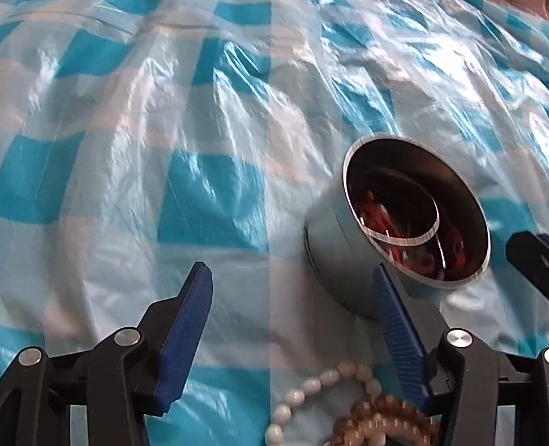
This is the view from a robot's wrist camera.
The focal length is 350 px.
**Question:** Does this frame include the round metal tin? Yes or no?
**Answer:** yes

